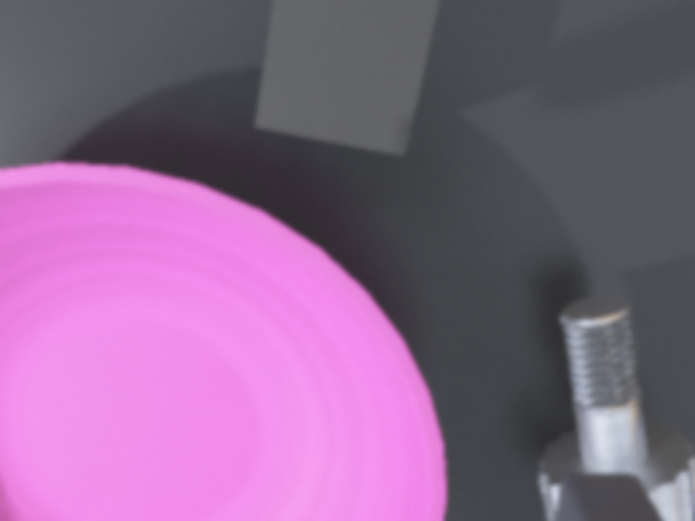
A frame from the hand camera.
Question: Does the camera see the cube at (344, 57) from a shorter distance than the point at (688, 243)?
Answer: Yes.

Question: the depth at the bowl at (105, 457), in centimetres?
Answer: 23.0

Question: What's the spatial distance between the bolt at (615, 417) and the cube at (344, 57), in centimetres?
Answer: 10.4

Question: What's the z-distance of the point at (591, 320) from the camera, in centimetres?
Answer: 19.9

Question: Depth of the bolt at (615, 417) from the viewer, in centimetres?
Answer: 20.5

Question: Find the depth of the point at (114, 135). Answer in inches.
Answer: 8.3

